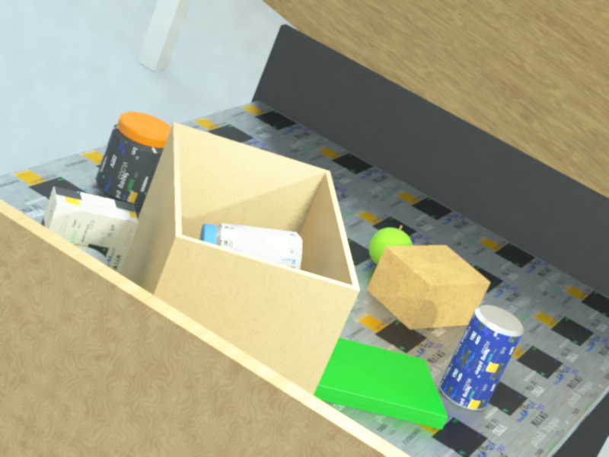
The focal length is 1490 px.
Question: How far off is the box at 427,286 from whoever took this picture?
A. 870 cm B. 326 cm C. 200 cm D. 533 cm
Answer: C

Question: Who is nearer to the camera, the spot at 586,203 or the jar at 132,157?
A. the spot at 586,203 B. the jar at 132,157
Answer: B

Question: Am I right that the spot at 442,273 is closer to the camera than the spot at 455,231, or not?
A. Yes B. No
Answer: A

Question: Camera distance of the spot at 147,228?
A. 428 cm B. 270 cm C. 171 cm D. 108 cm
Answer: C

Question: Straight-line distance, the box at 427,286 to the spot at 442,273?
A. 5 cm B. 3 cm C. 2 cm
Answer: A

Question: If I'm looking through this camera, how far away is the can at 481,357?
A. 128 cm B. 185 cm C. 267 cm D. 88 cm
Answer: B

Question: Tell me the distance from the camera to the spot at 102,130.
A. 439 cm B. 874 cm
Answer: A

